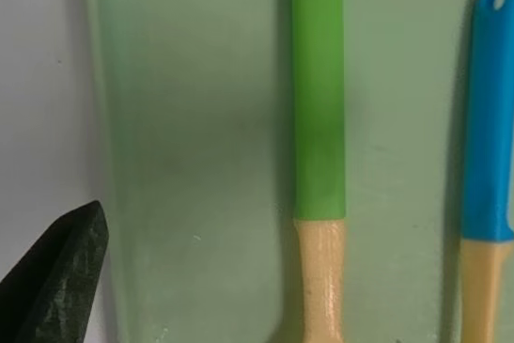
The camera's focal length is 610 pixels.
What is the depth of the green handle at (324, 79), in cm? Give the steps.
Actual size ~ 1.4 cm
Edges: (293, 80), (343, 79)
Apparent size = sqrt((343 - 293)**2 + (80 - 79)**2) = 50 px
Distance from the camera = focal length * actual size / apparent size = 610 * 1.4 / 50 = 17.1 cm
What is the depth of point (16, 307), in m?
0.090
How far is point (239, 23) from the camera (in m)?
0.173
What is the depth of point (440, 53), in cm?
18.4
